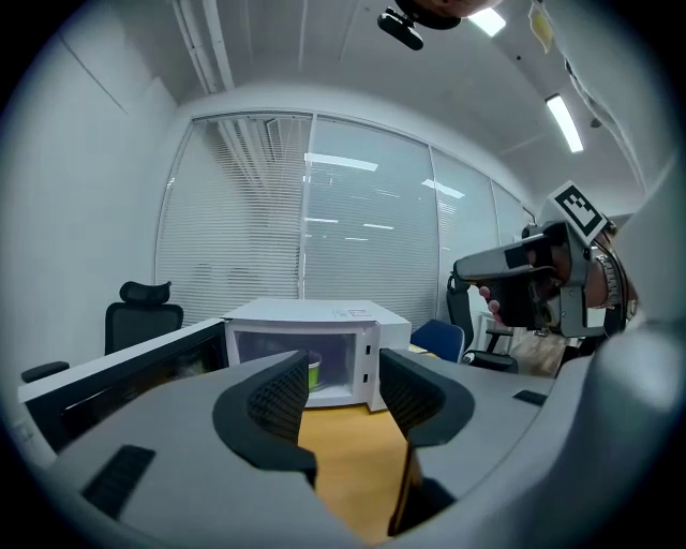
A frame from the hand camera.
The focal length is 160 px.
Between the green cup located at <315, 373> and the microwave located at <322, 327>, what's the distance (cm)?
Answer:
Best guess: 15cm.
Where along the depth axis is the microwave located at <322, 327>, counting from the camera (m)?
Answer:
Roughly 0.36m.
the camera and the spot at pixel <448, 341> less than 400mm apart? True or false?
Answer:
False
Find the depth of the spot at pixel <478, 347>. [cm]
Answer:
The spot at pixel <478, 347> sits about 151cm away.
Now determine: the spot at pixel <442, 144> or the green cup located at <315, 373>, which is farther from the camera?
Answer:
The spot at pixel <442, 144> is the more distant one.
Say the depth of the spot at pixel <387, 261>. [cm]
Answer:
Roughly 121cm from the viewpoint.
